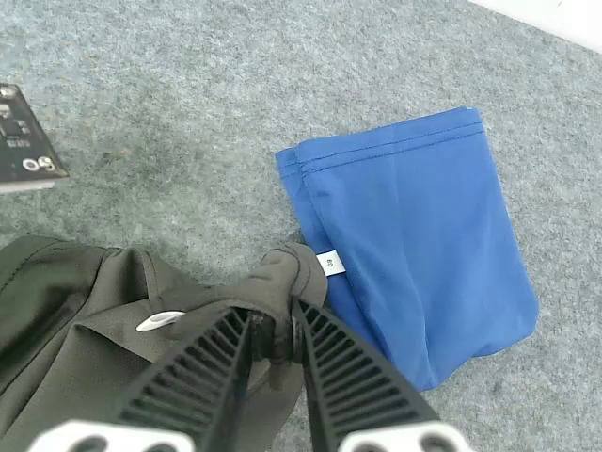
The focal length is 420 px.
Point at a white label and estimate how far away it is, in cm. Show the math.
Pixel: (329, 259)
Opposite edges: (326, 253), (336, 273)
Span in pixels = √((336 - 326)² + (273 - 253)²) = 22 px
Physical span ≈ 1.4 cm
Distance = focal length · physical span / span in pixels = 420 · 1.4 / 22 = 26.7 cm
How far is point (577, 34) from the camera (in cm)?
40.2
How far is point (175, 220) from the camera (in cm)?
24.6
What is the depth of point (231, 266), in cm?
24.8
